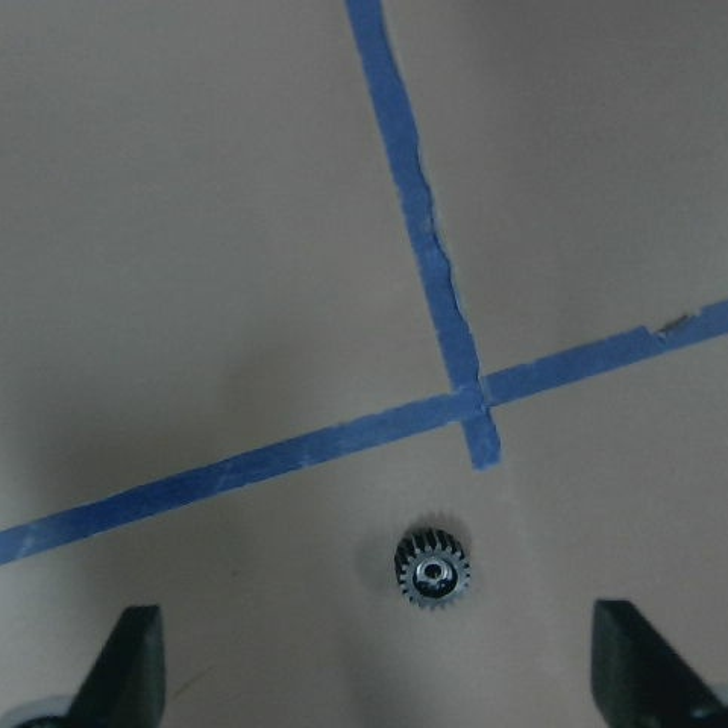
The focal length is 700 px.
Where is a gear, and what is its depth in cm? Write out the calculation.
Pixel: (429, 557)
Opposite edges: (397, 579), (465, 556)
Size in the image = √((465 - 397)² + (579 - 556)²) = 72 px
Physical size ≈ 2.1 cm
Distance = focal length · physical size / size in the image = 700 · 2.1 / 72 = 20.4 cm
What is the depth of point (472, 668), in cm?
22.4
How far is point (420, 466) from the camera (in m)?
0.211
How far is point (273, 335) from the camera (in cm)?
20.2
